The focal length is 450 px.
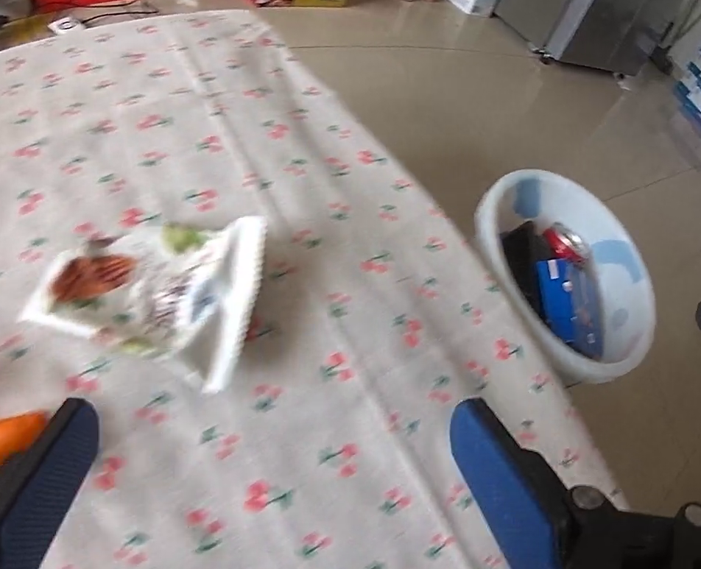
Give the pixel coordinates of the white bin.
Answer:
(635, 289)

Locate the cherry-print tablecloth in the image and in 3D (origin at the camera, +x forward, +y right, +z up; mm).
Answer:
(160,171), at (230, -104, 63)

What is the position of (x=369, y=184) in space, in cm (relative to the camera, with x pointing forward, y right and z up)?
(28.0, 1.3, 6.2)

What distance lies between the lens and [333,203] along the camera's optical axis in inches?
10.08

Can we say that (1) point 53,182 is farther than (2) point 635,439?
No

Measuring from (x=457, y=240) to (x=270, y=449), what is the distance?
0.173m

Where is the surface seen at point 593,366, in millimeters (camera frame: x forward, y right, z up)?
(278, 170, -56)

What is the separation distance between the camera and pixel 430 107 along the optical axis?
92.8cm

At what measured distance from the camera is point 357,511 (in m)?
0.173

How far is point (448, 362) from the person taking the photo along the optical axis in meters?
0.226

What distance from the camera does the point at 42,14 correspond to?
2.472ft

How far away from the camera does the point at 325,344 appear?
8.21 inches

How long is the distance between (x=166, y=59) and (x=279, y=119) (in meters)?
0.102

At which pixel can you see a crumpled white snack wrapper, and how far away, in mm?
(160,289), 191 mm

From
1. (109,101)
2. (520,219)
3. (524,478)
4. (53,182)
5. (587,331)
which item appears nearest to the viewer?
(524,478)

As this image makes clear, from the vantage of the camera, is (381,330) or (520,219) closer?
(381,330)

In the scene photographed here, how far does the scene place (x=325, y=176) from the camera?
0.879 ft

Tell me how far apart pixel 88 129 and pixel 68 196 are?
55 mm

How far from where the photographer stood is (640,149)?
1303mm

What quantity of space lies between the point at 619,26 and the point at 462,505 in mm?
1835
